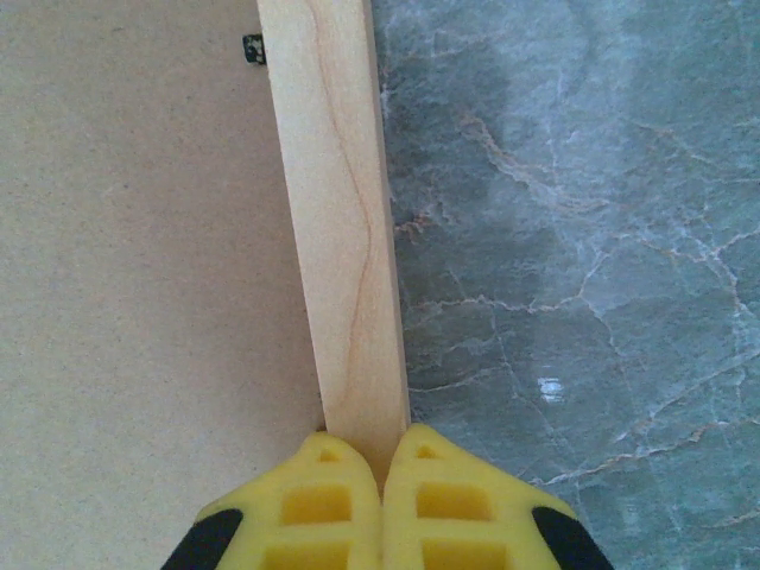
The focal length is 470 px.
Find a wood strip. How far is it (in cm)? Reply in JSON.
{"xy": [321, 42], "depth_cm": 7.1}
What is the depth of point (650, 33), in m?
0.076
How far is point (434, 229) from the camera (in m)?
0.089
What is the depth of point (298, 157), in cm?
7.6
